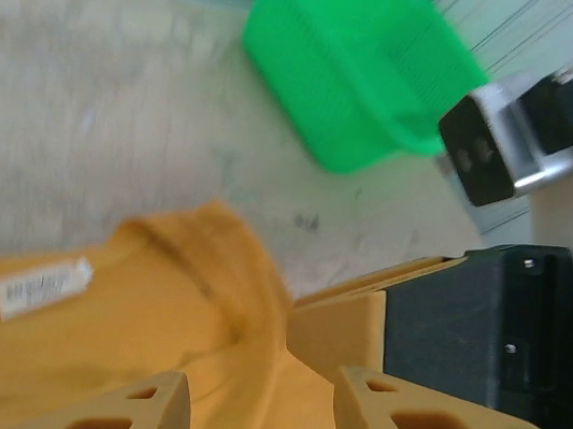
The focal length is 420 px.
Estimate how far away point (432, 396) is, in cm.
7.5
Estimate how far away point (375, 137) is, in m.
0.360
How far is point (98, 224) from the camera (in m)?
0.262
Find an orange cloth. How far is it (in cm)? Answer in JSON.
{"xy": [186, 295], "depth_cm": 24.8}
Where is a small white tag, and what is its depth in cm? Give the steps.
Position in the image: (33, 289)
Opposite edges: (37, 268), (49, 303)
Apparent span = sqrt((49 - 37)**2 + (303 - 268)**2) = 37 px
Actual span ~ 1.9 cm
Distance from the camera = focal length * actual span / apparent span = 420 * 1.9 / 37 = 21.6 cm
